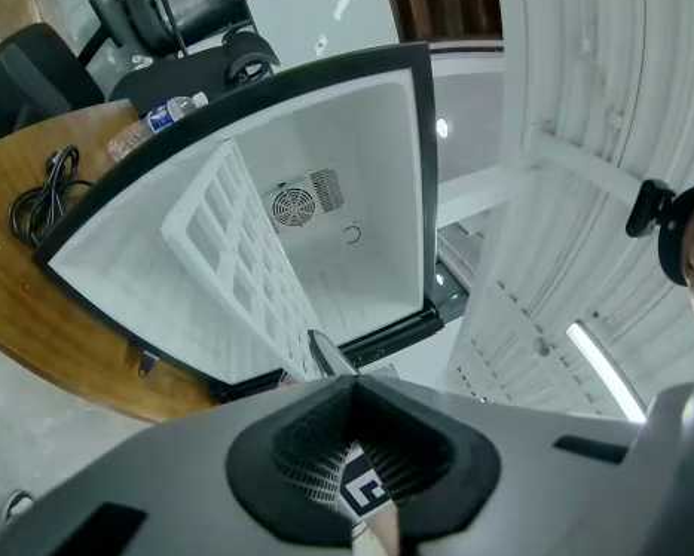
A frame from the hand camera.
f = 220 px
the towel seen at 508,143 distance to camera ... no towel in this image
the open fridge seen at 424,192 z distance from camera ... 22.6 centimetres
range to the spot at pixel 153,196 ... 27.9 centimetres
